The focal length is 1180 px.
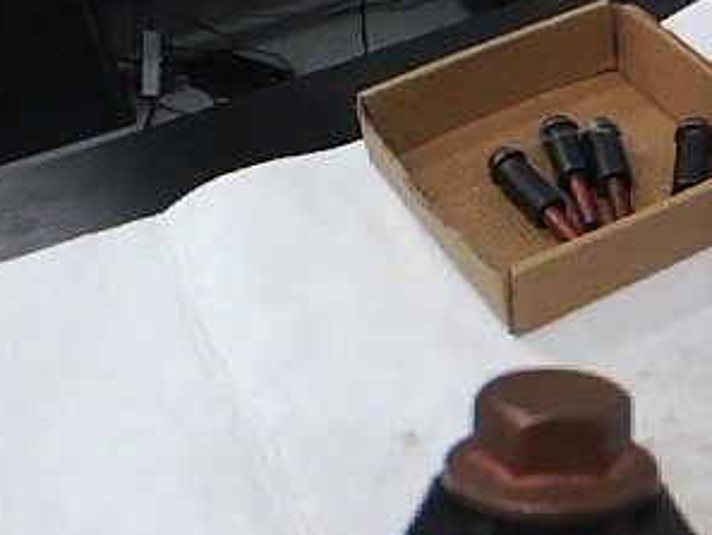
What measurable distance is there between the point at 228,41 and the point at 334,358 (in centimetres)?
159.5

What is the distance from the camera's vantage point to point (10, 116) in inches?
70.91

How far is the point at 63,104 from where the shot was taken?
1820mm

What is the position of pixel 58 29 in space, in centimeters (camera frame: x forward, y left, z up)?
(177.3, 42.0, 34.2)

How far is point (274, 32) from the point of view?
204.6cm

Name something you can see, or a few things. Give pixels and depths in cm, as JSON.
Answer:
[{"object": "copper bolt", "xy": [554, 440], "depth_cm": 10.4}]

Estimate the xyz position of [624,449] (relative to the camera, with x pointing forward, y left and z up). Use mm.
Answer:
(108, -25, -17)

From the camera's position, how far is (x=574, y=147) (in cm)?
56.6

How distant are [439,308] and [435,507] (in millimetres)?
418

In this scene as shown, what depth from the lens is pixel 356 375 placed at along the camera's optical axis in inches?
19.86

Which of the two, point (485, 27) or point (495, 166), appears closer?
point (495, 166)

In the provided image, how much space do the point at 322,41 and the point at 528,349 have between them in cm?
156.4

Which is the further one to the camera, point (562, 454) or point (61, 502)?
point (61, 502)

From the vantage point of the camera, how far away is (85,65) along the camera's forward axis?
1.808 meters

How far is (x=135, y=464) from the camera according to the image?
48.8cm

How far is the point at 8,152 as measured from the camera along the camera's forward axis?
1824 mm

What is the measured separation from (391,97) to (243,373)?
16.0 cm

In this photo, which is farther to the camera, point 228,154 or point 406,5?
point 406,5
